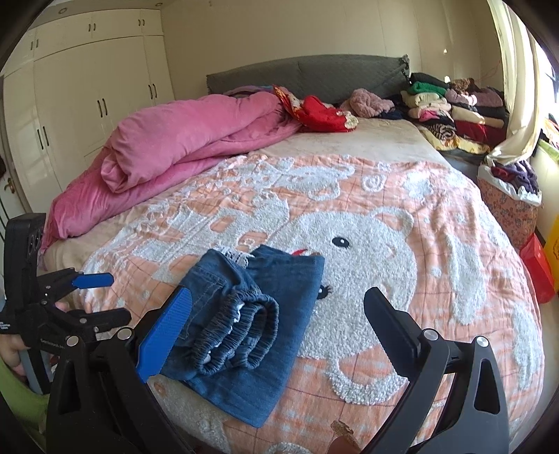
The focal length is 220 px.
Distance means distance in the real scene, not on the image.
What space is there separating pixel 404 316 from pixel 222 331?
7.00 inches

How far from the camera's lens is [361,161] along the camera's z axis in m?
0.62

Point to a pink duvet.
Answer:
(182, 147)

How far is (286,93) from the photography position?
1180 mm

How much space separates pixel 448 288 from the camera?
0.23 meters

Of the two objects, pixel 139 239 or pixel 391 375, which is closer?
pixel 391 375

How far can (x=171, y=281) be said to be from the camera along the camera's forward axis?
32.2 centimetres

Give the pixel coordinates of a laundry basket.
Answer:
(510, 206)

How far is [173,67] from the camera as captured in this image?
2018 mm

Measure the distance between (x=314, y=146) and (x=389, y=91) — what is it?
1397mm

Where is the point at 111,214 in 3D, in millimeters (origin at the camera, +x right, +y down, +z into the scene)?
(-576, -53, 582)

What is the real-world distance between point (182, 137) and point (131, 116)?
0.885ft

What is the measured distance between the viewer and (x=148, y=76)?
1.82 m

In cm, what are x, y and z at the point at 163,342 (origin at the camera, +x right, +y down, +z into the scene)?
(-4.9, 4.9, 7.3)

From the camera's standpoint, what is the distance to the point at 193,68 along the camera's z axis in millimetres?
1992

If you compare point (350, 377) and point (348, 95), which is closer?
point (350, 377)

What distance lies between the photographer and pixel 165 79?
206.6 cm

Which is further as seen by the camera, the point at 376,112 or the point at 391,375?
the point at 376,112

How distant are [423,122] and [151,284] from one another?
1787 mm
